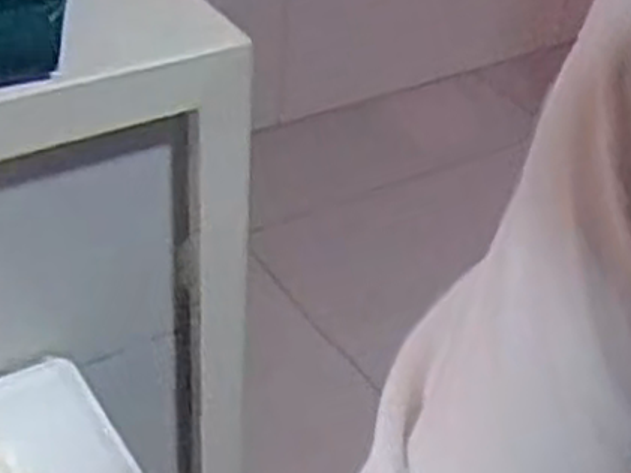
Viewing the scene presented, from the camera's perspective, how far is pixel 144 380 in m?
0.64

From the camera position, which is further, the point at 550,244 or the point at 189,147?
the point at 189,147

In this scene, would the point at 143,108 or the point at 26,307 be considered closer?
the point at 143,108

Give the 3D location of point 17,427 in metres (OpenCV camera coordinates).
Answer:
(-0.147, 0.093, 0.550)

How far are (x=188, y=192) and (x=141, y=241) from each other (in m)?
0.04

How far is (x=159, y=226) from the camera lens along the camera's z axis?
58.5 cm

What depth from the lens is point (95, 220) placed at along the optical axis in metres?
0.56

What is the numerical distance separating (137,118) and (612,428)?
0.34m

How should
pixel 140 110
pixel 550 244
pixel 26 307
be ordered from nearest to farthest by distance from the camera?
1. pixel 550 244
2. pixel 140 110
3. pixel 26 307

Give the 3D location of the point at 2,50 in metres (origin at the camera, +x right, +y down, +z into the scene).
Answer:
(-0.134, -0.080, 0.466)

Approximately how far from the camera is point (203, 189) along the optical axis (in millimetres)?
583

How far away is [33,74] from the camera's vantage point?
0.48 meters

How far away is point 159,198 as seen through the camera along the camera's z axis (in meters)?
0.57

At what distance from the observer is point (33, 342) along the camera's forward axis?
590 millimetres

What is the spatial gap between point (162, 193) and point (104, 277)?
5.9cm

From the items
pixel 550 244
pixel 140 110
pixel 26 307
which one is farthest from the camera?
pixel 26 307

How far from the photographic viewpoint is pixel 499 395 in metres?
0.25

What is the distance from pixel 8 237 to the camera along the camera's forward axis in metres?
0.54

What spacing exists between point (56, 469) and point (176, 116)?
0.18 metres

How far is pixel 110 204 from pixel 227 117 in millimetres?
74

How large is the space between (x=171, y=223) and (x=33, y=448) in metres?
0.13

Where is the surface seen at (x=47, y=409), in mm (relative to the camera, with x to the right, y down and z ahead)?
(-136, 87, 567)
